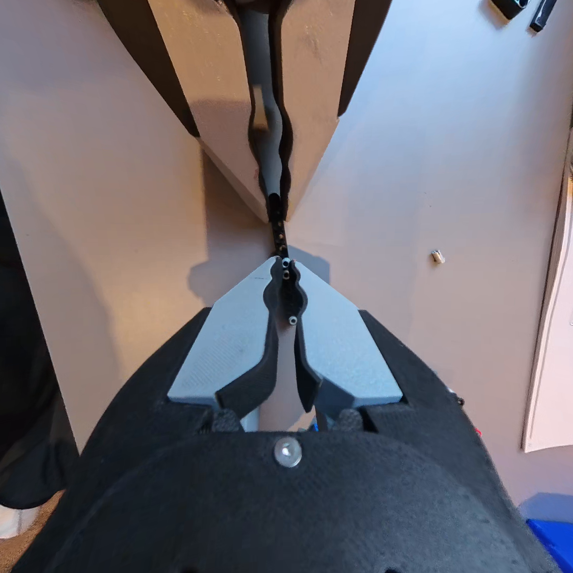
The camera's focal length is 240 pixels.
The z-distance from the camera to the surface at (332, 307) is 9.7 cm.
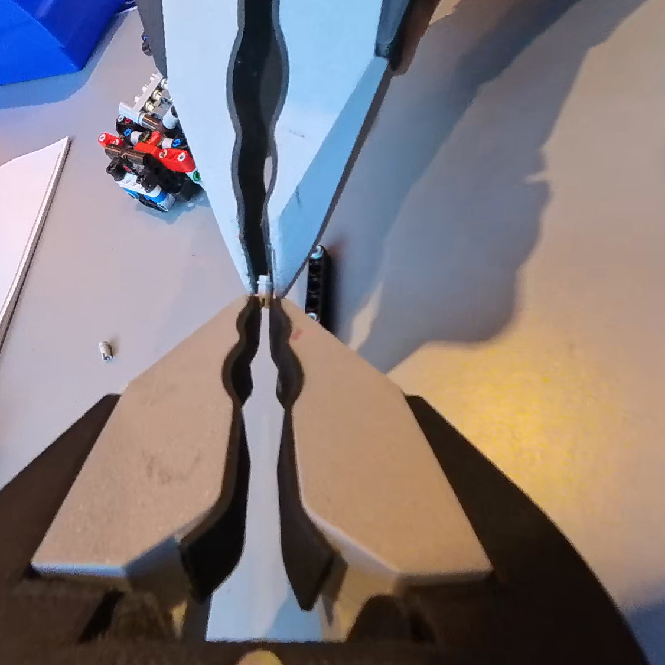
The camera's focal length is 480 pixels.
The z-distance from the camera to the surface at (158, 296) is 24.1 cm.
